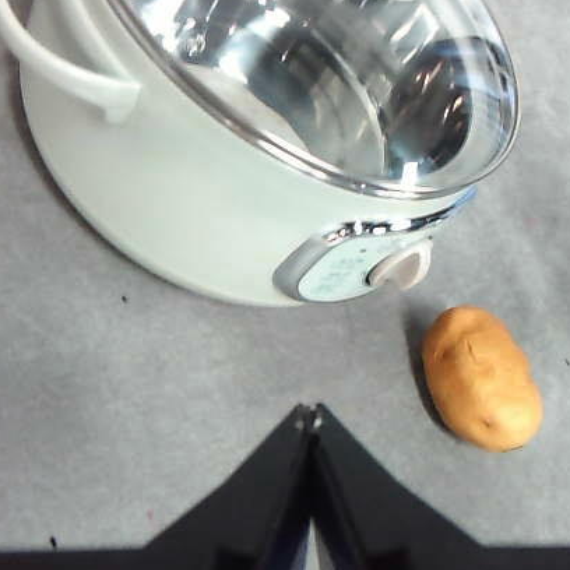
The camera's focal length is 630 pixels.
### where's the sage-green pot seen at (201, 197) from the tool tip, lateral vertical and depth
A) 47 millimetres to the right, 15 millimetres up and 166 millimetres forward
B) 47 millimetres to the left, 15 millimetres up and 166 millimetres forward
B

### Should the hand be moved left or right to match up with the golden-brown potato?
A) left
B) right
B

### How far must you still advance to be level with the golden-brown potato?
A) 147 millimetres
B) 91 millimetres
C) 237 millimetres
C

